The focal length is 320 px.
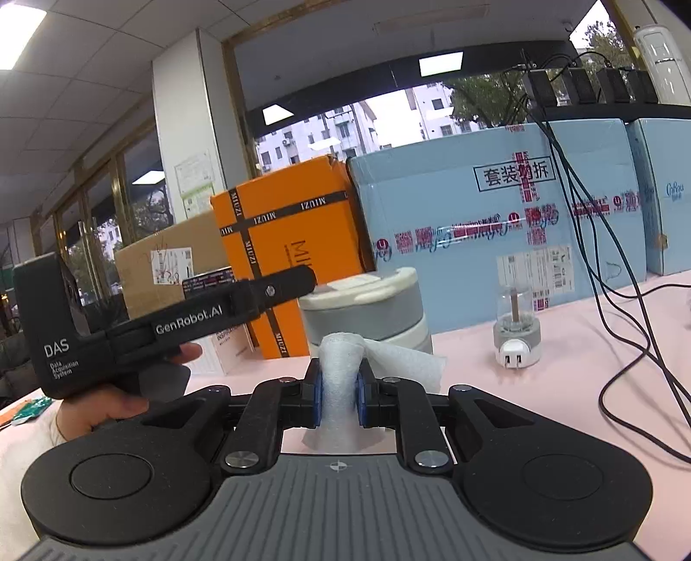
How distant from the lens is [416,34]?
2591 mm

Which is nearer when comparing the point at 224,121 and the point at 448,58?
the point at 224,121

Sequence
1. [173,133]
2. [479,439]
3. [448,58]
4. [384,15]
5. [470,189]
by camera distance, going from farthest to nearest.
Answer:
[448,58] → [384,15] → [173,133] → [470,189] → [479,439]

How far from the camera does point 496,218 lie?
1.389 ft

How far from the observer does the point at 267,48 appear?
2.359m

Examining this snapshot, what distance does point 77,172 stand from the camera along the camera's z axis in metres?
2.789

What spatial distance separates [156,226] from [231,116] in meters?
1.901

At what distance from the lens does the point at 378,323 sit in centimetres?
18.4

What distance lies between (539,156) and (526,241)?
0.134 m

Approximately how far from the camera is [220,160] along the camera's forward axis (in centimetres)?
190.7

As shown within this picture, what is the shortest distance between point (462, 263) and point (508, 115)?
3895 millimetres

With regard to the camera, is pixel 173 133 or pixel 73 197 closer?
pixel 173 133

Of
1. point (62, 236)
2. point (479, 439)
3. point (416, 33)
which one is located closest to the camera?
point (479, 439)

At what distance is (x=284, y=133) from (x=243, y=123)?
5.491 ft

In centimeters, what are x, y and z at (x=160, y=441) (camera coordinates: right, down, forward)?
(-3.8, 3.3, 5.7)

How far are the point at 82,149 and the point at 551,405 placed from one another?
4.252m

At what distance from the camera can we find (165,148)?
1950 mm

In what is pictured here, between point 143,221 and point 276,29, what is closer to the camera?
point 276,29

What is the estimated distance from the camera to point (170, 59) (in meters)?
1.776

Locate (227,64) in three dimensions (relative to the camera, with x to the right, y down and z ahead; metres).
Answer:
(-0.878, -1.832, 2.058)

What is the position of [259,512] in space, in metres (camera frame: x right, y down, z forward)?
(-0.012, 0.036, 0.042)

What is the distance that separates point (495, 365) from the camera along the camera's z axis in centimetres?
33.8

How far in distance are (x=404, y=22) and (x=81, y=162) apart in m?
3.926
